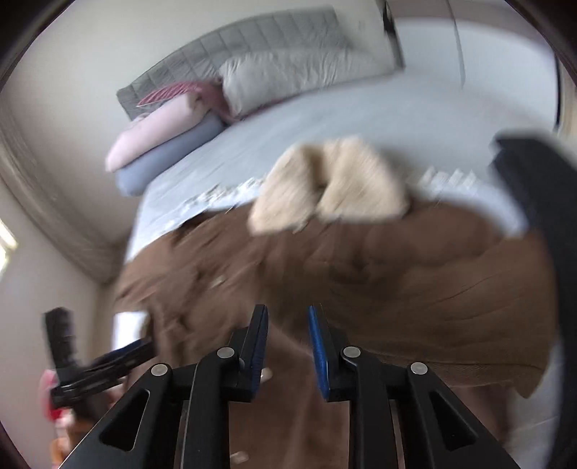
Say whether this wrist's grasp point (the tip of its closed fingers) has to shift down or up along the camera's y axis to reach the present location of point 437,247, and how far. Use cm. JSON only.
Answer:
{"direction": "up", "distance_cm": 4.1}

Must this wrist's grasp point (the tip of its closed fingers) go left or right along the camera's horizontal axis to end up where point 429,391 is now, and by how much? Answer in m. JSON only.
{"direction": "right", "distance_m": 0.045}

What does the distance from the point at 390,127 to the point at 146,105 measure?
1.17m

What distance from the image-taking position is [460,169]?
12.54 inches

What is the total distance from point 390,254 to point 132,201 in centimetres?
188.4

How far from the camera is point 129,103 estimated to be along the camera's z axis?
92.3cm

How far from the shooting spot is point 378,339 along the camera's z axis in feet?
0.63

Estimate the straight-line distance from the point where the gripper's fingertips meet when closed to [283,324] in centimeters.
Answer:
12.8

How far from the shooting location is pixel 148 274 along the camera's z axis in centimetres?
39.2

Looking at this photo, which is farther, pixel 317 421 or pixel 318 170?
pixel 318 170

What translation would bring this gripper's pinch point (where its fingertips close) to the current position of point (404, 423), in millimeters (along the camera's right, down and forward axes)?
(39, 23, -77)

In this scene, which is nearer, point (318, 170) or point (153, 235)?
point (318, 170)

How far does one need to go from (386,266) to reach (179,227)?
0.40m

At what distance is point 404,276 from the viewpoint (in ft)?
0.71

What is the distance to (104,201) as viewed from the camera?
4.246 feet

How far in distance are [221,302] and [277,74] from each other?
1.10m

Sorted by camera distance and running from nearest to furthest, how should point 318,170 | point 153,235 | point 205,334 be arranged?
point 205,334 → point 318,170 → point 153,235

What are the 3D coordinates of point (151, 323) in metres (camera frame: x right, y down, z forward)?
(-0.221, 0.116, 0.295)

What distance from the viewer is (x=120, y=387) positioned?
0.17 m

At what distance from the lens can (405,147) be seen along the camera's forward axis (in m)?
0.41

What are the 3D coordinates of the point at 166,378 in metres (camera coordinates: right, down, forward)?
(-0.043, 0.045, 0.061)

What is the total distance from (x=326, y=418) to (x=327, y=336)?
15.0 centimetres

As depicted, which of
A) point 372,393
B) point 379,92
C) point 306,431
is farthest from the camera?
point 379,92

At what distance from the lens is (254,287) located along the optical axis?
288mm

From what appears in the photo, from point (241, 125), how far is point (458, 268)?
1036mm

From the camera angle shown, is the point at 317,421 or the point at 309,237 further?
the point at 309,237

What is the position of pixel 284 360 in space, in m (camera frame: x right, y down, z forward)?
(-0.005, 0.121, 0.227)
